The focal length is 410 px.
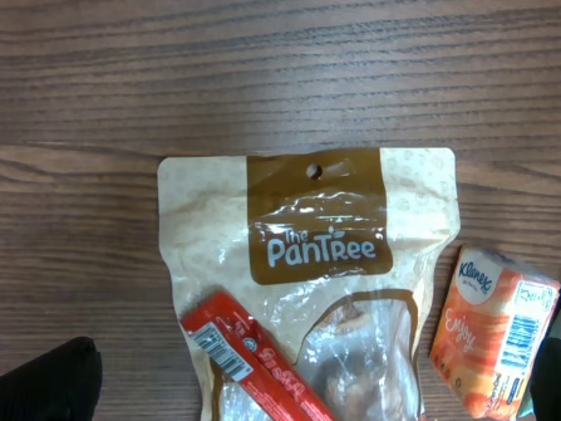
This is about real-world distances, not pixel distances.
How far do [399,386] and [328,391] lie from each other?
1.59 inches

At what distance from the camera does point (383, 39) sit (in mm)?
205

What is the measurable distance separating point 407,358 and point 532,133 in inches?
5.67

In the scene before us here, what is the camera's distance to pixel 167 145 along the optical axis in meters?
0.208

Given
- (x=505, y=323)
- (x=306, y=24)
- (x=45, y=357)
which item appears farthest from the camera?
(x=306, y=24)

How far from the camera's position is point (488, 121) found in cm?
21.5

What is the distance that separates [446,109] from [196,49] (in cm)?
13.2

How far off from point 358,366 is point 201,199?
0.386 feet

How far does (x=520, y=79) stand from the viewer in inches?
8.35

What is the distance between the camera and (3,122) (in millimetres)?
202

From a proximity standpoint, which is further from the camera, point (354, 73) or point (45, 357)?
point (354, 73)

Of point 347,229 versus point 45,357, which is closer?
point 45,357

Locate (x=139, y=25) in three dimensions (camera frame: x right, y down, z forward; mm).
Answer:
(-66, -87, 198)

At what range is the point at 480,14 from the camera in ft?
0.674

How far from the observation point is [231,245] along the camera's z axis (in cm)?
20.0

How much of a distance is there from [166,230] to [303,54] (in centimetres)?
11.0

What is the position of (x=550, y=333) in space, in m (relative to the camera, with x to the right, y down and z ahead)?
(0.168, 0.077, 0.239)

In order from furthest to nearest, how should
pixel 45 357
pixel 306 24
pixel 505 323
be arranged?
pixel 306 24 → pixel 505 323 → pixel 45 357

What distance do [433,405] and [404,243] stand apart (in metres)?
0.117

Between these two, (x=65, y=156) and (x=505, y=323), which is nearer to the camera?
(x=505, y=323)

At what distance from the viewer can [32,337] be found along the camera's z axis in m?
0.221

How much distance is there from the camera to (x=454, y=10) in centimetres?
20.4

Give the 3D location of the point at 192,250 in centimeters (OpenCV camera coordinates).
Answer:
(-4.2, 2.0, 20.3)
